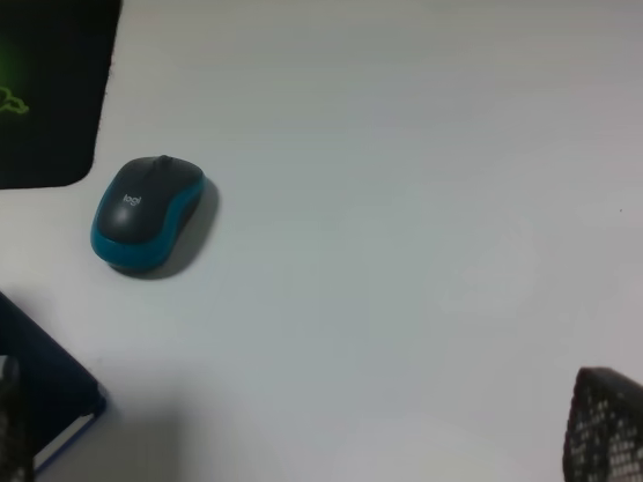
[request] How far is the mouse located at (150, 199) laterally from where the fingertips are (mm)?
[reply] 78mm left
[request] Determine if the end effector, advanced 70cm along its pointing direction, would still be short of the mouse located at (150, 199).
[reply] No
